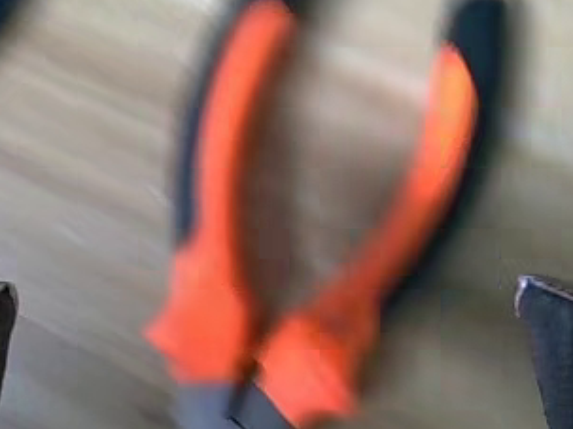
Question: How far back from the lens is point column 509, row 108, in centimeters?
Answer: I'd say 16.4 cm.

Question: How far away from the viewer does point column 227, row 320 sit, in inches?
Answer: That's 5.8 in.

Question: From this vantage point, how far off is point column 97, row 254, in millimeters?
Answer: Close to 165 mm.

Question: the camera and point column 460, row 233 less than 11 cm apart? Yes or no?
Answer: no

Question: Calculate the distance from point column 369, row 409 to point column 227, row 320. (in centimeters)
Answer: 3.6 cm

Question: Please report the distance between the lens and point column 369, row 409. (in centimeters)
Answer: Roughly 15.7 cm from the viewpoint.

